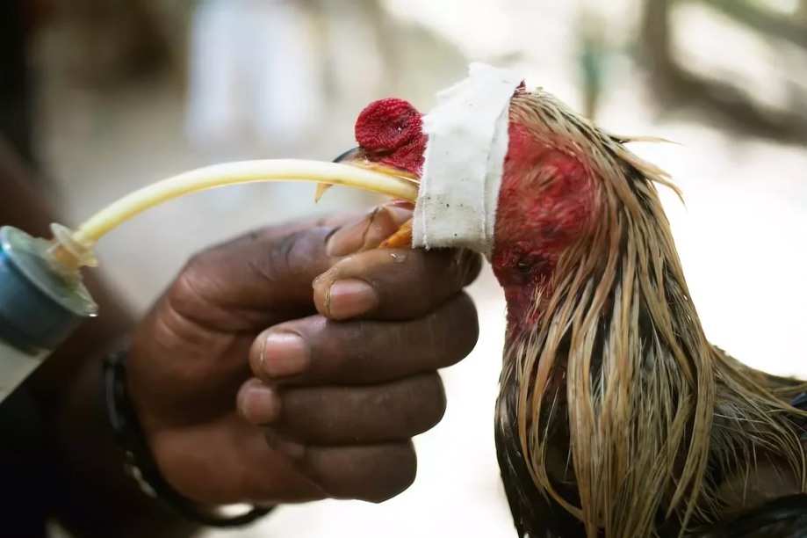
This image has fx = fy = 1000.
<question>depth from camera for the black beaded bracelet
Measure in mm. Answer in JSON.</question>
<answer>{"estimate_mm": 295}</answer>
